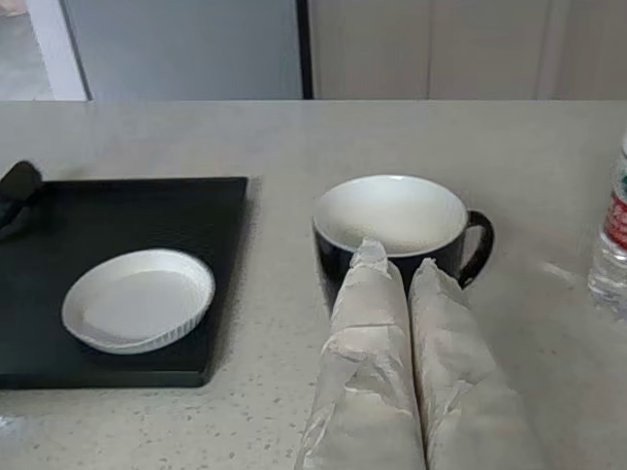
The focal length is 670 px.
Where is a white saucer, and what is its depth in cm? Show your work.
Location: (136, 303)
Opposite edges: (65, 326), (213, 277)
Apparent span = sqrt((213 - 65)**2 + (326 - 277)**2) = 156 px
Actual span ~ 10.4 cm
Depth = focal length * actual span / apparent span = 670 * 10.4 / 156 = 44.7 cm
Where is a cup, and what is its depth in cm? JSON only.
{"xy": [402, 210], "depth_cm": 44.5}
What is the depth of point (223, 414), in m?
0.400
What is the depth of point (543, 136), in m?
0.640
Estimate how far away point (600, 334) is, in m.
0.446
